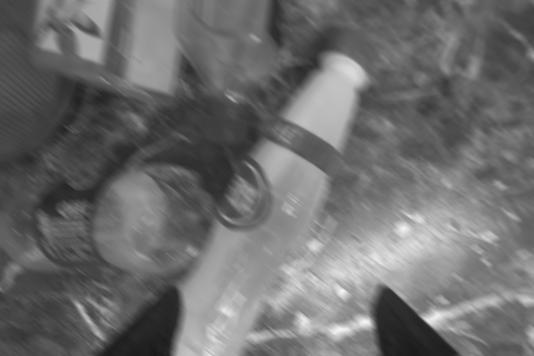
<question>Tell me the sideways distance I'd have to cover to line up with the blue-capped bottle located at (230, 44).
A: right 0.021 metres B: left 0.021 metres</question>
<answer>B</answer>
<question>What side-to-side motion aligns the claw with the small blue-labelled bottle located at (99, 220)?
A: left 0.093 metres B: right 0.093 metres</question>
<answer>A</answer>
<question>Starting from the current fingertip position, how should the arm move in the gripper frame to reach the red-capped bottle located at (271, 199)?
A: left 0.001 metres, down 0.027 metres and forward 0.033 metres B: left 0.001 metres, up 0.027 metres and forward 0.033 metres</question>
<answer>B</answer>
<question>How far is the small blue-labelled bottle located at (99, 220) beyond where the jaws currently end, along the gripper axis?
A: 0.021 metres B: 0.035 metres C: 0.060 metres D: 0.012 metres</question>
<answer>B</answer>
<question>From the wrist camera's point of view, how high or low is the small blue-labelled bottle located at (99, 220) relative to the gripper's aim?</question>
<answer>Up 0.014 metres</answer>
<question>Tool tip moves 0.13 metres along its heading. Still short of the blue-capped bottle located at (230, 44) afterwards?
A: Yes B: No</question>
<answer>B</answer>
